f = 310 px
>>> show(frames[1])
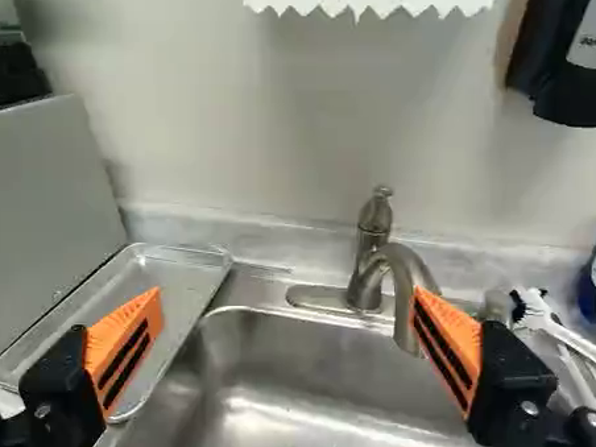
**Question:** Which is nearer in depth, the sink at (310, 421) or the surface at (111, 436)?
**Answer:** I'd say the surface at (111, 436).

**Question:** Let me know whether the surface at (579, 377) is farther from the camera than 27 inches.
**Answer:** no

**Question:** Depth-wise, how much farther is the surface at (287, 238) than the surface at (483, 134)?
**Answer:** Estimated 5.1 inches.

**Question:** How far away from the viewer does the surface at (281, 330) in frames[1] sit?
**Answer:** 21.1 inches.

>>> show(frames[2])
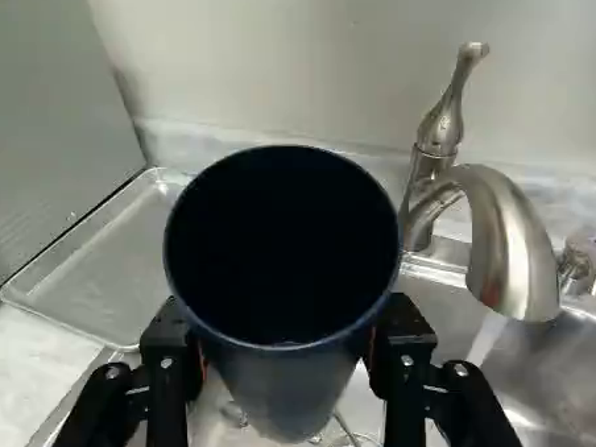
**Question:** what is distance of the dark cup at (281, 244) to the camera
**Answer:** Its depth is about 6.6 inches.

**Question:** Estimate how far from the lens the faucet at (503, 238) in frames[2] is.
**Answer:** It's roughly 8.0 inches from the lens.

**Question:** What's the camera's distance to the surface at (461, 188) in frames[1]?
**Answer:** That's 20.5 inches.

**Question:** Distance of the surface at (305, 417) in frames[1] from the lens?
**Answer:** Somewhere near 22.4 inches.

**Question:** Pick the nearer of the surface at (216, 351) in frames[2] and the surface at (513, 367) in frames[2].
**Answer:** Looks like the surface at (216, 351) in frames[2].

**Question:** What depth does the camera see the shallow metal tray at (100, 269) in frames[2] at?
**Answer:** Approximately 17.0 inches.

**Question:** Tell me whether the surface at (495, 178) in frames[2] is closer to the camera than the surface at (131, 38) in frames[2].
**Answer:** yes

